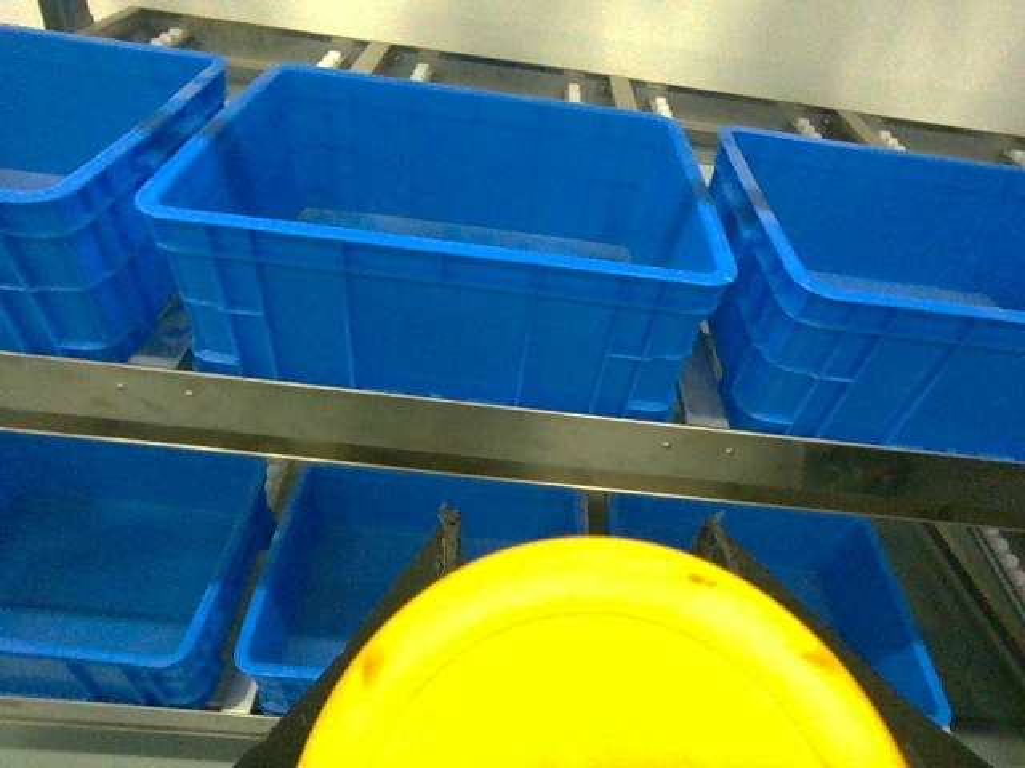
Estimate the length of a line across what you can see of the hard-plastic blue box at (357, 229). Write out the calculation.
Real size ≈ 41.1 cm
Opposite edges: (140, 205), (732, 273)
Apparent size = √((732 − 140)² + (273 − 205)²) = 596 px
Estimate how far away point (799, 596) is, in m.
1.05
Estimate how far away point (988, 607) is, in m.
1.09
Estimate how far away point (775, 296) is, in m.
0.50
